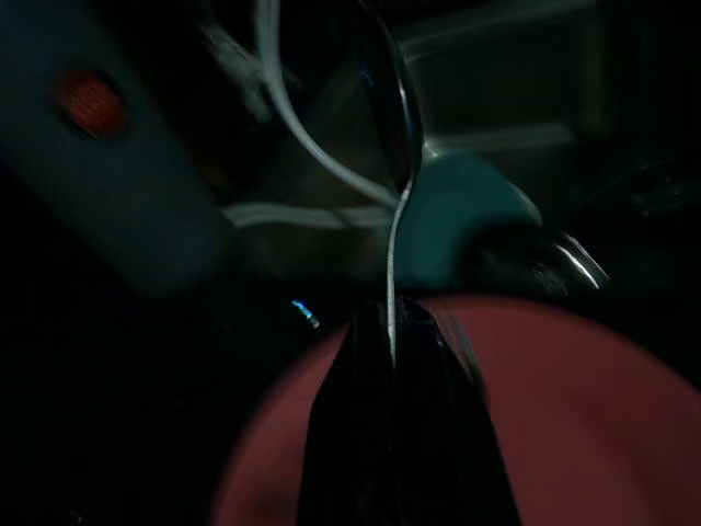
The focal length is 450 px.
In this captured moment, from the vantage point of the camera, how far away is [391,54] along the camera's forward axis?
0.344ft

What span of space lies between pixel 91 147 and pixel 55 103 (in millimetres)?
33

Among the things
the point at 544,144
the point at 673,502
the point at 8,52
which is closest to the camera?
the point at 673,502

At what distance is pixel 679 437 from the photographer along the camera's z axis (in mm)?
172

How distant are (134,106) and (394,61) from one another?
30.2 centimetres

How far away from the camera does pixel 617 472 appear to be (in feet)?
0.58

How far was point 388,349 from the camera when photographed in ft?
0.27

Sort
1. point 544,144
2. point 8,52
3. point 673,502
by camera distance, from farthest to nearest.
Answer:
point 544,144
point 8,52
point 673,502

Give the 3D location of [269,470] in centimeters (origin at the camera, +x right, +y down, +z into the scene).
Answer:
(-4.1, 9.9, 20.9)

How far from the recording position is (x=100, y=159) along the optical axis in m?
0.32

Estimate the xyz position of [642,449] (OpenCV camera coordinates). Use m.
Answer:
(0.116, 0.076, 0.177)

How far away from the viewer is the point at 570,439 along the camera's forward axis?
18.6cm

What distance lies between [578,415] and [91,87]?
354mm

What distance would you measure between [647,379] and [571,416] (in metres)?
0.03

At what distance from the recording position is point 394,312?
0.10 meters

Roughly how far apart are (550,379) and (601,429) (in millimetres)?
27

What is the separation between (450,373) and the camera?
7.7cm

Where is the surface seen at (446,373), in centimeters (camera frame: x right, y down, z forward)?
(1.6, 1.9, 7.6)

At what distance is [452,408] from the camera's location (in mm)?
71

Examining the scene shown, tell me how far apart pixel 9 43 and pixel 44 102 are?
3.5 centimetres

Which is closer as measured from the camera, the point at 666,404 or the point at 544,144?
the point at 666,404

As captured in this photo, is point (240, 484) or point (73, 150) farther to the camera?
point (73, 150)
